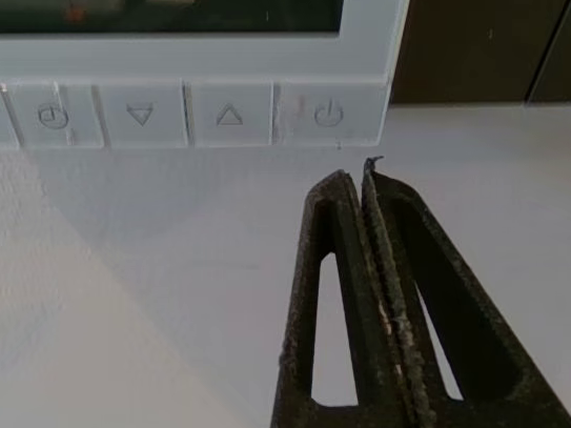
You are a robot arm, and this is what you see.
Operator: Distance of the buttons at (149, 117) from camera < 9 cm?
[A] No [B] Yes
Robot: [A] No
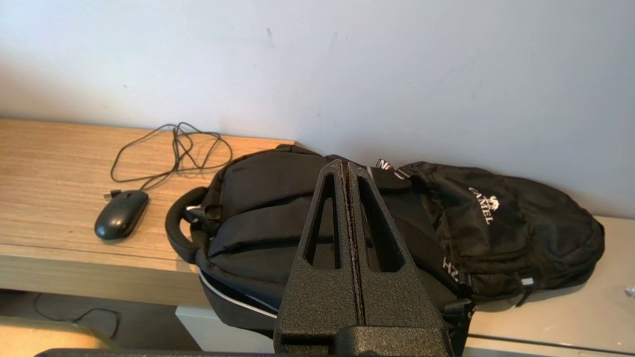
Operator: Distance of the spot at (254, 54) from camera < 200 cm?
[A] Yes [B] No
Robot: [A] Yes
